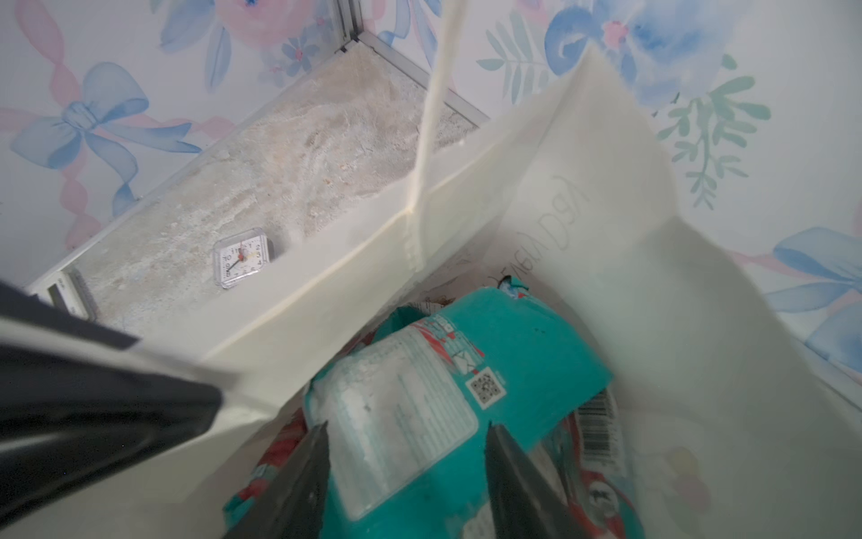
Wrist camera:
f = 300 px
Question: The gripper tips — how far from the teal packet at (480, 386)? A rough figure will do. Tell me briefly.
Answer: From the end effector fingertips to the teal packet at (480, 386) it is 5 centimeters.

